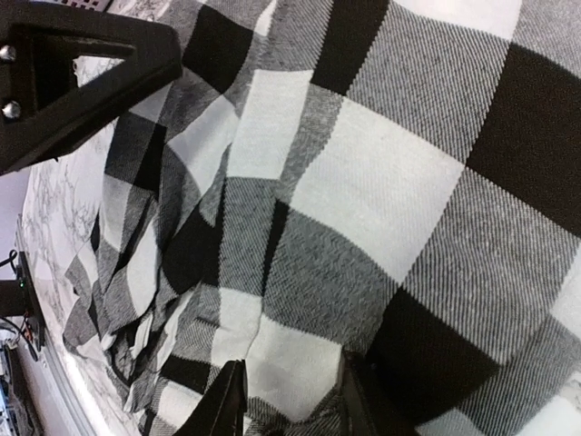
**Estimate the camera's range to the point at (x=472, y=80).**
72 mm

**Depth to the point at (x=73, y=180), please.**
276 mm

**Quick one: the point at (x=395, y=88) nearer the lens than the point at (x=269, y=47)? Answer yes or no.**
yes

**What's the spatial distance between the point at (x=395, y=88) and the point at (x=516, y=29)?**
44 mm

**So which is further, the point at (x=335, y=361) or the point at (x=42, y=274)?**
the point at (x=42, y=274)

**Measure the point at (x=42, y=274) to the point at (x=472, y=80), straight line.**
493 mm

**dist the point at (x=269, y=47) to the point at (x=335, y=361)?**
114 mm

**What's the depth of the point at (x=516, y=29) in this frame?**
62 mm

